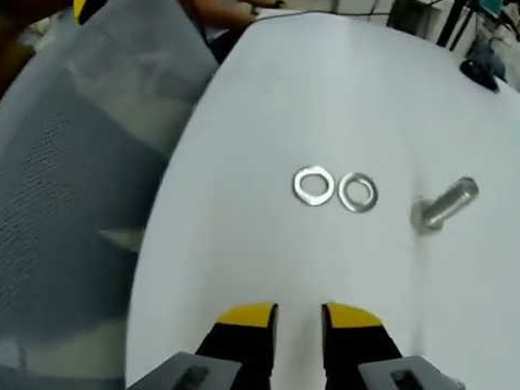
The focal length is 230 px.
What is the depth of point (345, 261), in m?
0.167
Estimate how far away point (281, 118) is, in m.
0.223
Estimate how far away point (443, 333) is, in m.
0.141
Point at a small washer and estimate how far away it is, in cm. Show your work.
Location: (309, 198)
Edge pixels: (293, 186), (334, 186)
Size in pixels = 334 - 293 = 41 px
Physical size ≈ 3.4 cm
Distance from the camera = focal length · physical size / size in pixels = 230 · 3.4 / 41 = 19.1 cm
